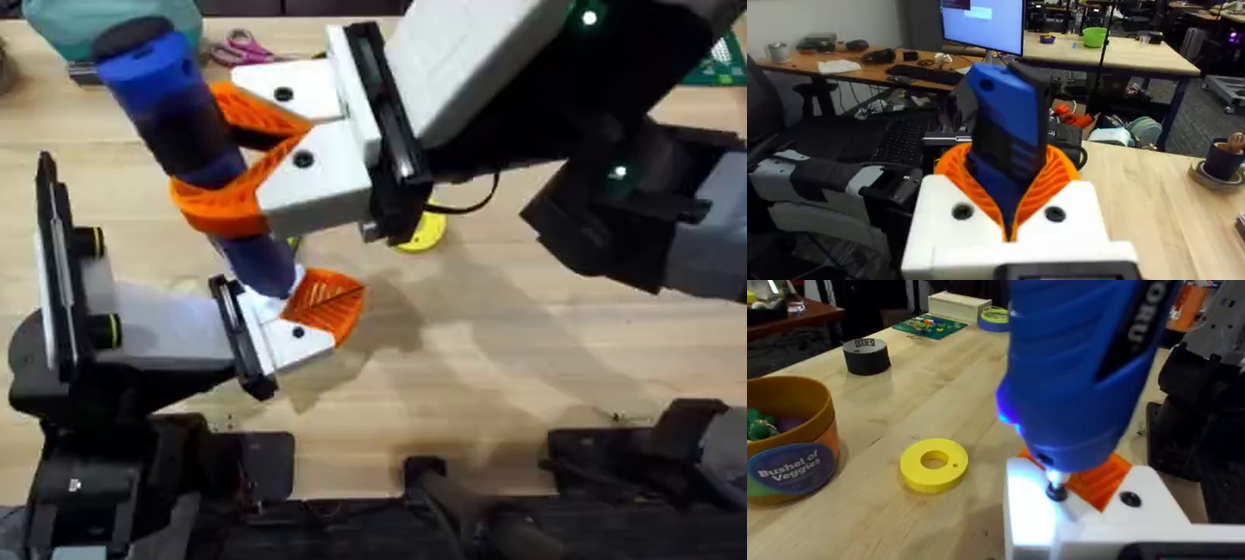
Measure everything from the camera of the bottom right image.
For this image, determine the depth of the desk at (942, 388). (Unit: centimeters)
Roughly 55.6 centimeters
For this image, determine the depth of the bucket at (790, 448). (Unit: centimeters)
Roughly 27.8 centimeters
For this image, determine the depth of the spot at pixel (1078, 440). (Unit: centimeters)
Roughly 11.8 centimeters
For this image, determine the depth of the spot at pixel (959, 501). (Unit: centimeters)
Roughly 34.2 centimeters
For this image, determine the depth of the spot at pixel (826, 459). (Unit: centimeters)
Roughly 32.7 centimeters
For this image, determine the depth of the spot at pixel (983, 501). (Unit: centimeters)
Roughly 34.5 centimeters
